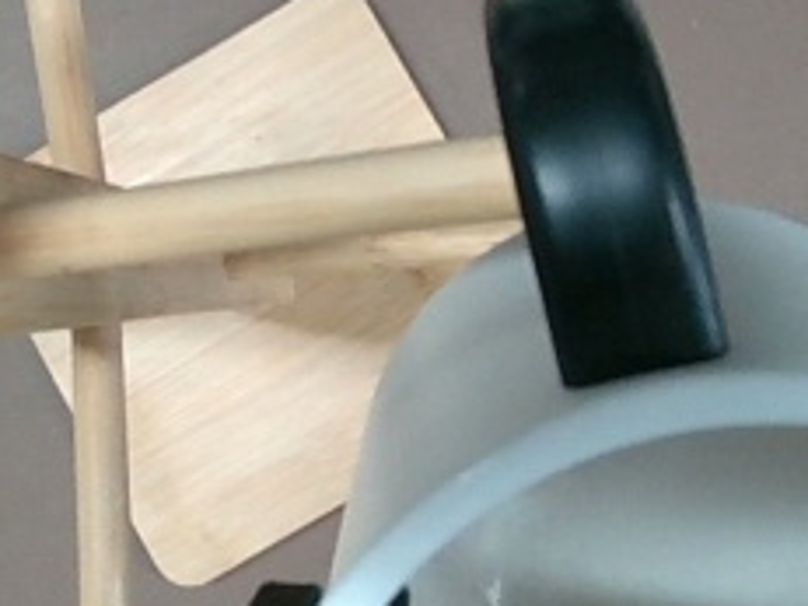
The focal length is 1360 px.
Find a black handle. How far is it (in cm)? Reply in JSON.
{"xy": [592, 141], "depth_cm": 11.7}
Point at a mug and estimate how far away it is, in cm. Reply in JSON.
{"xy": [774, 562], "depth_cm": 19.9}
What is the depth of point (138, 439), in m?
0.468
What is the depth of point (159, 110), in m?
0.480
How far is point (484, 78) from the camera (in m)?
0.482
